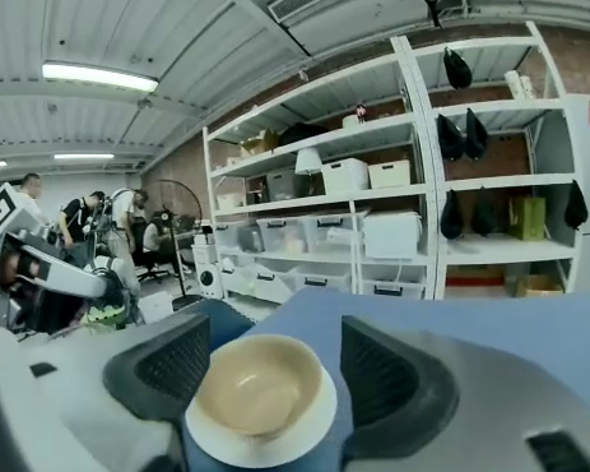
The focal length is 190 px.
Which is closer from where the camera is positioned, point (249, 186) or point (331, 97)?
point (331, 97)

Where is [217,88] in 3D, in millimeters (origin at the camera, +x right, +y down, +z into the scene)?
(-1106, -2146, 2204)

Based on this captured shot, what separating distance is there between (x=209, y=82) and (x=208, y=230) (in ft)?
6.89

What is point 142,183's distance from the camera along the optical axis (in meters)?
4.35

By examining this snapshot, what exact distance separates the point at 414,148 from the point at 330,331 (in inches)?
64.76

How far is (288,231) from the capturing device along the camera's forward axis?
1456 mm

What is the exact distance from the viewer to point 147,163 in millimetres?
3968

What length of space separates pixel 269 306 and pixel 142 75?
2.65 meters

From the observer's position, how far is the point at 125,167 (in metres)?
3.78

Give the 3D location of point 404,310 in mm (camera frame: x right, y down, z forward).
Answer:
(193, 133, 312)

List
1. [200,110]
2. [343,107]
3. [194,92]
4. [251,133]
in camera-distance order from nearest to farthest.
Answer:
[343,107] < [251,133] < [194,92] < [200,110]

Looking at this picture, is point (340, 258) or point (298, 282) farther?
point (298, 282)

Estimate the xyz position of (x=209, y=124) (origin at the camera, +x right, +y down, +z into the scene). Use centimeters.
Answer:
(-137.2, -180.9, 263.5)

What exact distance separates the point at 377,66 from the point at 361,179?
0.76m

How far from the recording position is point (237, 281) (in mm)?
1826

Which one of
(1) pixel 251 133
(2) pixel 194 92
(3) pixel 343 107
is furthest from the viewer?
(2) pixel 194 92

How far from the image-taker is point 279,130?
191.0 cm

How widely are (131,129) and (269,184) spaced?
132.73 inches

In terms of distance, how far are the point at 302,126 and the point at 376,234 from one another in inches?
34.72

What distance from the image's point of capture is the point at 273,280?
1538 mm

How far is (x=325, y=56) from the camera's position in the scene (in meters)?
1.49

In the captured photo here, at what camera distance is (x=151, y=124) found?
8.606 ft

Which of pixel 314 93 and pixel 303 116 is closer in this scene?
pixel 314 93
